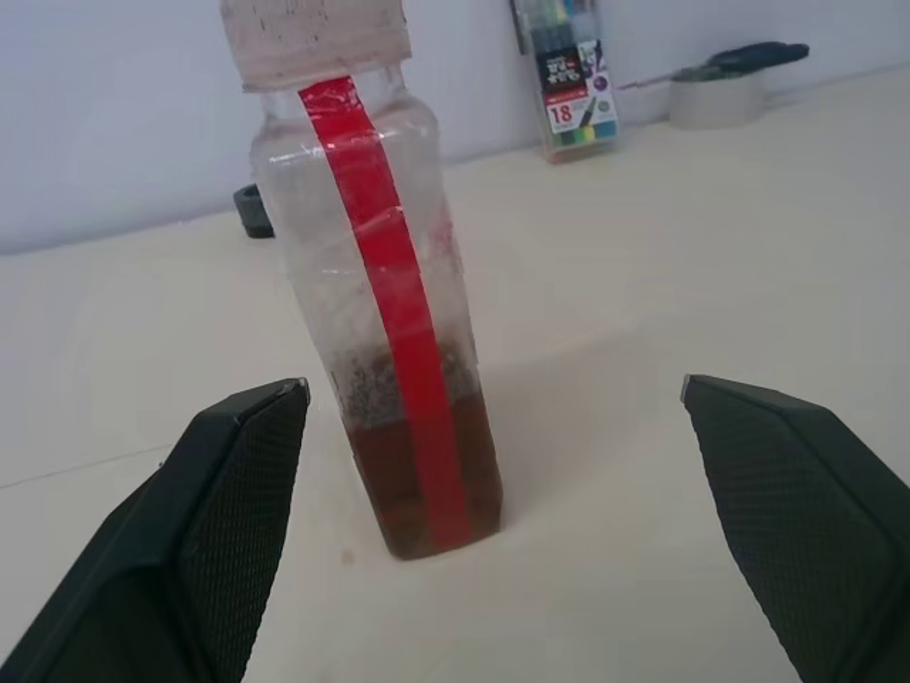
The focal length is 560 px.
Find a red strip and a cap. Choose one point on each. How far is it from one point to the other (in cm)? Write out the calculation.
Red strip: pixel (346, 131), depth: about 12.9 cm
Cap: pixel (289, 43), depth: about 11.9 cm
Offset in the image plane: about 1.9 cm
Depth offset = 12.9 - 11.9 = 1.0 cm
Straight-line distance = sqrt(offset in the image plane^2 + depth offset^2) = sqrt(1.9^2 + 1.0^2) = 2.1 cm
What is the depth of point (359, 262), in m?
0.145
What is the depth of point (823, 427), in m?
0.072
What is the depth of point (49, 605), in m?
0.056
